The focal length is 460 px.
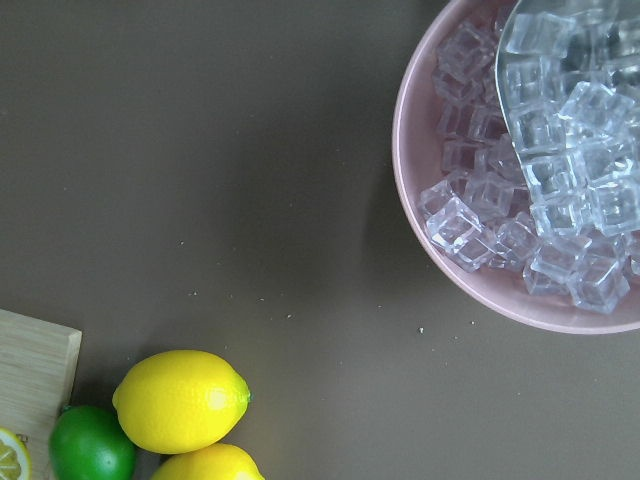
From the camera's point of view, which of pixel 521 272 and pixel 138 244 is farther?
pixel 138 244

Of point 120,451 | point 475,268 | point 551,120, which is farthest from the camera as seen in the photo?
point 120,451

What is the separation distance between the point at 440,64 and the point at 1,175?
1.107 feet

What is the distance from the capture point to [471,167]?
29.8 cm

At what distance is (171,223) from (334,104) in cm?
15.2

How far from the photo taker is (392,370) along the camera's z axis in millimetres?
348

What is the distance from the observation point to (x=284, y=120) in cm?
34.4

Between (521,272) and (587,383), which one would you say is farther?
(587,383)

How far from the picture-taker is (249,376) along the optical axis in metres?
0.356

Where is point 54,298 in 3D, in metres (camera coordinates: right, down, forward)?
(-0.210, 0.047, 0.363)

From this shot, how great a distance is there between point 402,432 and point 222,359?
146 millimetres

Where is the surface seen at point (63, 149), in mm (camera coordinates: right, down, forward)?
(-199, -69, 357)

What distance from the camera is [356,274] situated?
34.6cm

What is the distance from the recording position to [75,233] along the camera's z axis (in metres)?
0.360

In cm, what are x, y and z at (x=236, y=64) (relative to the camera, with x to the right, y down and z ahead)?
(-6.3, -13.0, 34.4)

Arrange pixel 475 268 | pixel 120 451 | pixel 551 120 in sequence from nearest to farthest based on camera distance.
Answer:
pixel 551 120
pixel 475 268
pixel 120 451

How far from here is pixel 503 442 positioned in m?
0.345

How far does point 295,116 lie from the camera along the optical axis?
1.125ft

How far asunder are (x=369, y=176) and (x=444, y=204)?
0.079 m

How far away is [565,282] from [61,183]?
0.360 metres

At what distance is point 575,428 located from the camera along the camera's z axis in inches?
13.41

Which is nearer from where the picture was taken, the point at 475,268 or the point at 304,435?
the point at 475,268

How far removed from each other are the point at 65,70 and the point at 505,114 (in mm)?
319
